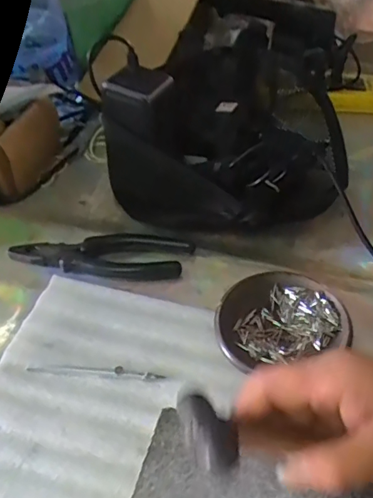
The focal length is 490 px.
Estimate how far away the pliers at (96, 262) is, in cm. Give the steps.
Opposite edges: (8, 254), (181, 265)
Physical size across the view ≈ 16.4 cm
Size in the image = sqrt((181 - 8)^2 + (265 - 254)^2) = 173 px
Distance from the camera = focal length * physical size / size in the image = 490 * 16.4 / 173 = 46.5 cm
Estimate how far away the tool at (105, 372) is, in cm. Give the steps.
Opposite edges: (28, 367), (168, 376)
Physical size across the view ≈ 11.3 cm
Size in the image = sqrt((168 - 28)^2 + (376 - 367)^2) = 140 px
Distance from the camera = focal length * physical size / size in the image = 490 * 11.3 / 140 = 39.5 cm
